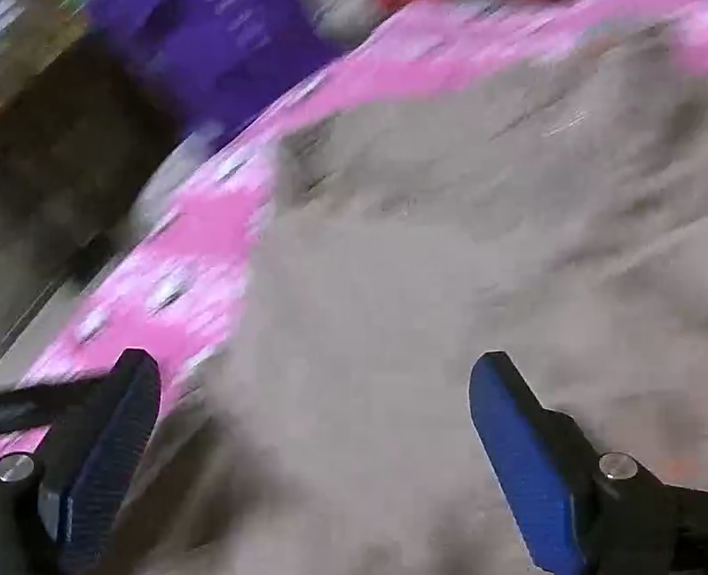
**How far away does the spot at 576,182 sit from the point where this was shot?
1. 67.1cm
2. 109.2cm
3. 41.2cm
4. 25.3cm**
4

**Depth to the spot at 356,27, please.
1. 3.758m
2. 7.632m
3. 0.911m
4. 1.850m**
3

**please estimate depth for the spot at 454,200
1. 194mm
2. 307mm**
2

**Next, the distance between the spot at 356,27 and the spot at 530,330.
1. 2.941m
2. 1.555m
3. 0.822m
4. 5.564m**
3

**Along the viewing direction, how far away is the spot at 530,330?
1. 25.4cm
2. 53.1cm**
1

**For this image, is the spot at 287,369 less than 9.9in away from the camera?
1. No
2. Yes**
1

